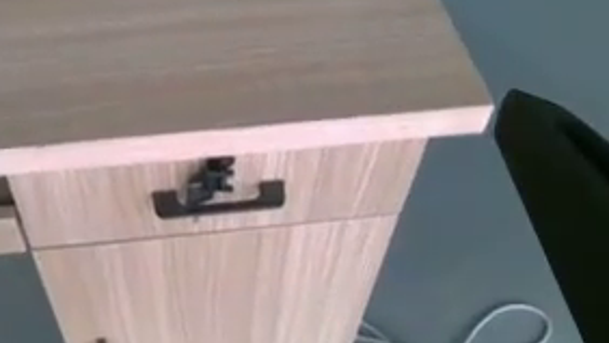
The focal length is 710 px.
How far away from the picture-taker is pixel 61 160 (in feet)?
1.492

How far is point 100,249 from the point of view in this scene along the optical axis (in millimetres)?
562

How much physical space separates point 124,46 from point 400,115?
0.209 meters

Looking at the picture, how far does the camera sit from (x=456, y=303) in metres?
1.236

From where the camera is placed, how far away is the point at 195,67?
0.523m

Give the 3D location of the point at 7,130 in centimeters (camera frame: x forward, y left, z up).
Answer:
(45.3, 20.2, 2.8)

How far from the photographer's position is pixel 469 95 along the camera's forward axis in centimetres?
53.2

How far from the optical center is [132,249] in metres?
0.573

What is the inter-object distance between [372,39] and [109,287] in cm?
31.1

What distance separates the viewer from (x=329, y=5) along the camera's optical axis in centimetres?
58.3

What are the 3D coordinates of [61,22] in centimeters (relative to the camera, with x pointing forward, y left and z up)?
(52.6, 18.9, 11.7)

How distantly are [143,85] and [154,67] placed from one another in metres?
0.020

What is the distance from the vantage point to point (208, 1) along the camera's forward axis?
0.565 meters

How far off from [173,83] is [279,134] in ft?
0.285

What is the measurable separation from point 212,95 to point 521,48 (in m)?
1.182

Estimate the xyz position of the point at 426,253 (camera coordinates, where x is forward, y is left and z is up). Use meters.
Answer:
(1.277, -0.201, -0.140)

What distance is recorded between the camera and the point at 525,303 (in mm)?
1257
